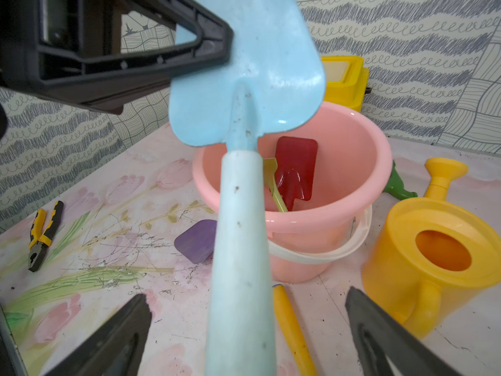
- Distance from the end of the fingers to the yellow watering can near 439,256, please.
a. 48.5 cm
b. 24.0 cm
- b
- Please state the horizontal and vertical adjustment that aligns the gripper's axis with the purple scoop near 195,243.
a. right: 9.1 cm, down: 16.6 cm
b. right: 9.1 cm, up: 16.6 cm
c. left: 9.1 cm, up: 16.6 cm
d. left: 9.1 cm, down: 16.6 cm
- d
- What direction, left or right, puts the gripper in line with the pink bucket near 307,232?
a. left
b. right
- b
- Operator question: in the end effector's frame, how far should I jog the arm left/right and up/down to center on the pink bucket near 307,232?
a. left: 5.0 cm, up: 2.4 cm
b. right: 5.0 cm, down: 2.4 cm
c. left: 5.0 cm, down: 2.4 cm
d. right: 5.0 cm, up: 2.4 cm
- b
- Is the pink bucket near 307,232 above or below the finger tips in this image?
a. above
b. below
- a
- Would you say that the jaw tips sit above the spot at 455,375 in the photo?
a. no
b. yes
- b
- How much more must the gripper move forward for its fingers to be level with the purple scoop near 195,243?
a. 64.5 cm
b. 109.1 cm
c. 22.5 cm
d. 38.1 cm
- c
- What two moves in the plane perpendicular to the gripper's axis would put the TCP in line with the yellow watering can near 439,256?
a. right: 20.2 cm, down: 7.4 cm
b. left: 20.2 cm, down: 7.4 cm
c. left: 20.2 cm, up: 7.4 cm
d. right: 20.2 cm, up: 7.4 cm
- a
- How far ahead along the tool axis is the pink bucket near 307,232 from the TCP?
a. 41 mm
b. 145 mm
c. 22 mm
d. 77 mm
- d
